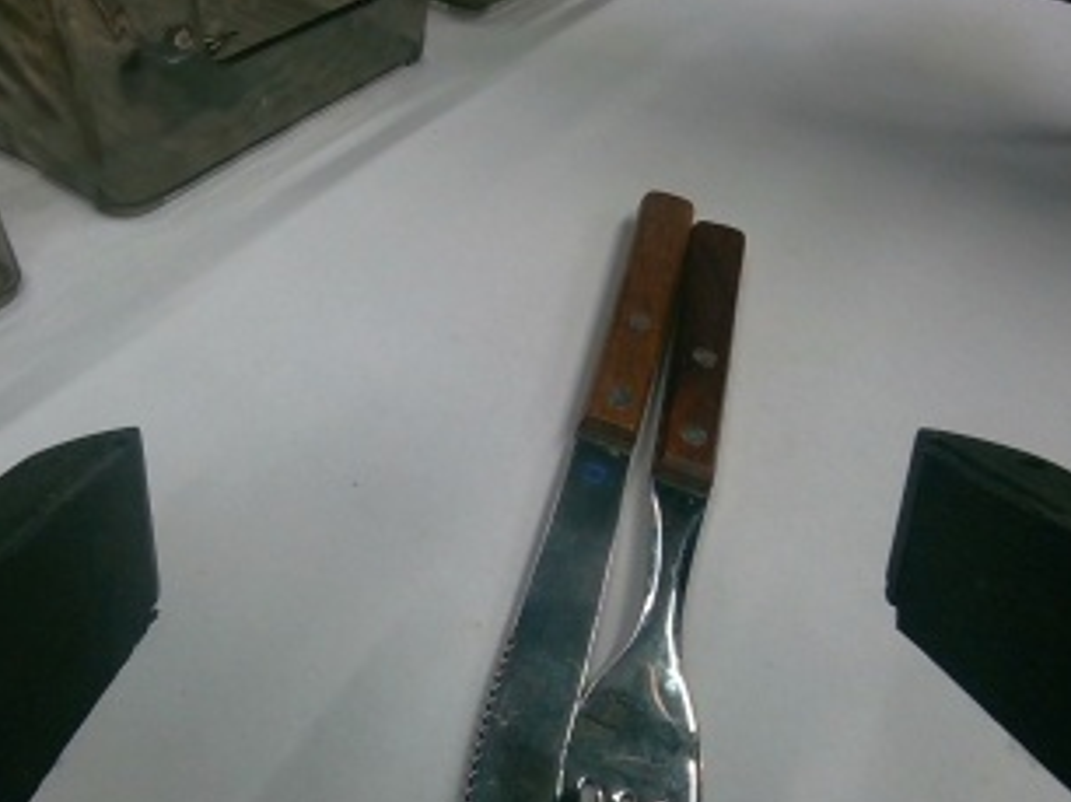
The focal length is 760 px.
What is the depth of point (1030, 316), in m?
0.23
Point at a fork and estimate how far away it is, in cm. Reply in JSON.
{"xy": [628, 772], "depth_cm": 12.7}
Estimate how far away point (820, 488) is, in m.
0.18
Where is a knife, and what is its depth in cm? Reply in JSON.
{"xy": [547, 649], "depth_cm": 13.9}
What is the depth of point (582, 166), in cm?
25.8
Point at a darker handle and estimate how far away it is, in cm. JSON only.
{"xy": [715, 243], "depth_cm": 21.9}
